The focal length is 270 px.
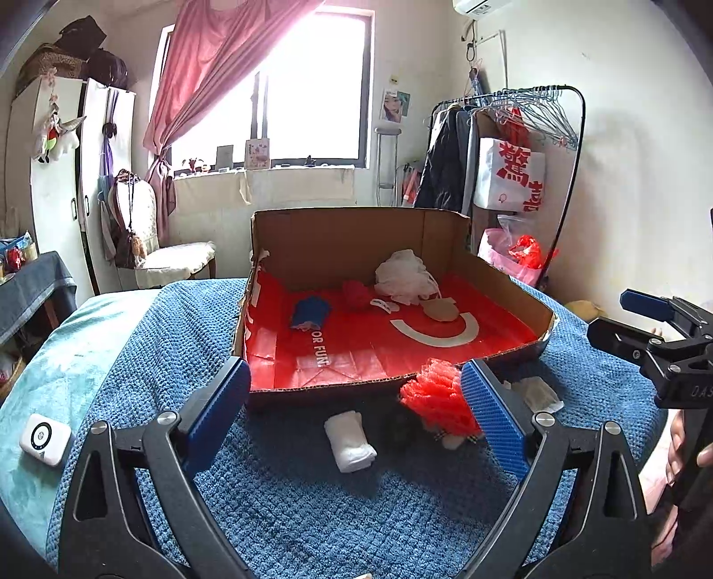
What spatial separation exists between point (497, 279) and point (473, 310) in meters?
0.066

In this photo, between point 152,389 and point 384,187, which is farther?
point 384,187

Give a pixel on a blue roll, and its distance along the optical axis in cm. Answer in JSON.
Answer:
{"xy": [310, 312], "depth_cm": 37.3}

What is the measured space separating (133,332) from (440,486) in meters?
0.436

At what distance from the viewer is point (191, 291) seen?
42.1cm

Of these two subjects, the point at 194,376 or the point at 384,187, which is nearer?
the point at 194,376

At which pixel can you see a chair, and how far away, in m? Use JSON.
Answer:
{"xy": [174, 263], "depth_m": 1.368}

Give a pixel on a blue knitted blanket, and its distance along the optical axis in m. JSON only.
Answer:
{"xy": [312, 512], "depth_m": 0.143}

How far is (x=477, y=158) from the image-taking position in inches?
42.20

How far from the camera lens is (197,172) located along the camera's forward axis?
5.585ft

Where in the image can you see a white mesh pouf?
(403, 276)

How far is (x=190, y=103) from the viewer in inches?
54.98

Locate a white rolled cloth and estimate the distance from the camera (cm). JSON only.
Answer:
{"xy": [350, 441], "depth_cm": 19.0}

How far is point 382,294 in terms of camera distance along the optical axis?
435 millimetres

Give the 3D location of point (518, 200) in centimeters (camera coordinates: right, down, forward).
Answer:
(74.1, -38.1, 103.8)

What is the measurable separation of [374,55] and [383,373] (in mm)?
2199

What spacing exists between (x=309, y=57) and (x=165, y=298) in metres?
2.089

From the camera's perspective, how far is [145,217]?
4.652 ft

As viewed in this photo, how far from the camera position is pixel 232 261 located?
1.929 m

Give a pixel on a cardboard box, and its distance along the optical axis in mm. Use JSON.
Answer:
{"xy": [339, 232], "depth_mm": 433}

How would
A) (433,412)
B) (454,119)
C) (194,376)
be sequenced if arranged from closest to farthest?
(433,412) < (194,376) < (454,119)

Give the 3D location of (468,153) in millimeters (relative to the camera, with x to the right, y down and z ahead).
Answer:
(527, -606, 1088)

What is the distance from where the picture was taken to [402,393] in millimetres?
206
